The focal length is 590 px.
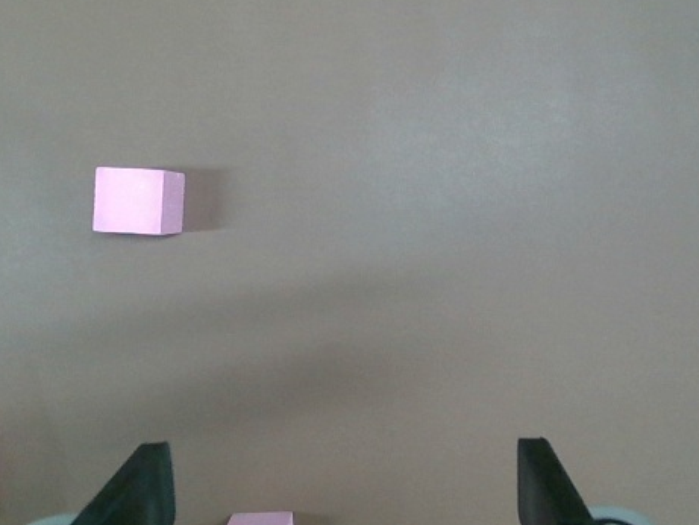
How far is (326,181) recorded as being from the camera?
0.587 meters

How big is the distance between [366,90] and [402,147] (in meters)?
0.068

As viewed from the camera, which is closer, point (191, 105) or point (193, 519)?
point (191, 105)

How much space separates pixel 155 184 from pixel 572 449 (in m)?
0.482

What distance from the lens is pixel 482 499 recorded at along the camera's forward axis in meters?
0.603

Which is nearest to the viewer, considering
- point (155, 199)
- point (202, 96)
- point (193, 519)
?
point (155, 199)

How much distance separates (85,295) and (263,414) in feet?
0.716

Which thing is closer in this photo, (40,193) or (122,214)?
(122,214)

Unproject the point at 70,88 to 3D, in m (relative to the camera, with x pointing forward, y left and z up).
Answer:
(0.598, 0.281, 0.175)

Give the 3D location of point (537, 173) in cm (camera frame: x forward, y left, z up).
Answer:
(57.0, -18.7, 8.8)

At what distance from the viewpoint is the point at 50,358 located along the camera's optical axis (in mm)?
624

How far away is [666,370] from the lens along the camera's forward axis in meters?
0.577

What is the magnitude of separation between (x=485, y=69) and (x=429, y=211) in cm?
15.1

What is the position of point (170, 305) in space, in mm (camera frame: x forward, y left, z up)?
(610, 181, -43)

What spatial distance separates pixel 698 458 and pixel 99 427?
2.017 ft

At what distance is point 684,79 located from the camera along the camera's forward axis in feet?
1.802

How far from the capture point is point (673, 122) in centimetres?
55.4

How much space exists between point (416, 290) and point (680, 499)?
34.6 centimetres

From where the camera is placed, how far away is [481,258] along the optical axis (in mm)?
582

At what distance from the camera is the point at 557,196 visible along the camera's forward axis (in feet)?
1.871

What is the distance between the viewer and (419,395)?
0.599 m

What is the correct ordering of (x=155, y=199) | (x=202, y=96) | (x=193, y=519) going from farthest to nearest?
(x=193, y=519) > (x=202, y=96) > (x=155, y=199)
